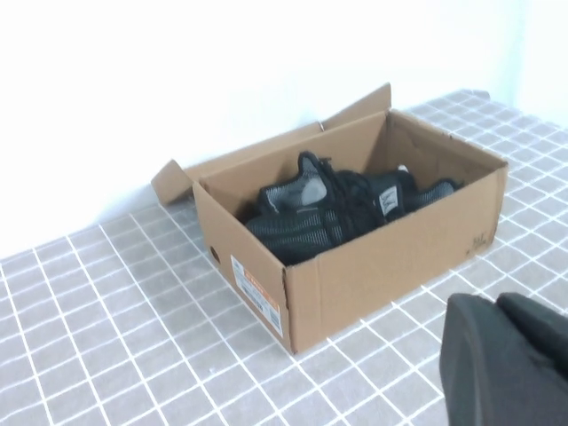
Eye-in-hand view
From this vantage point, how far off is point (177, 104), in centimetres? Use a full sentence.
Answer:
Measured from the camera, point (177, 104) is 81 cm away.
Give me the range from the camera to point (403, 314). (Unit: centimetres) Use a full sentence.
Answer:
Relative to the camera, point (403, 314) sits at a depth of 62 cm.
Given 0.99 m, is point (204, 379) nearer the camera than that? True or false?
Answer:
True
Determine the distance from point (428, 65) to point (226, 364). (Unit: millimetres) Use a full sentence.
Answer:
In the real scene, point (428, 65) and point (226, 364) are separated by 717 mm, point to point.
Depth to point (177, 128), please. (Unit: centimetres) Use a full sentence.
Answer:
Seen from the camera, point (177, 128) lies at a depth of 83 cm.
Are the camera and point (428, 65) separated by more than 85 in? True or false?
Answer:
False
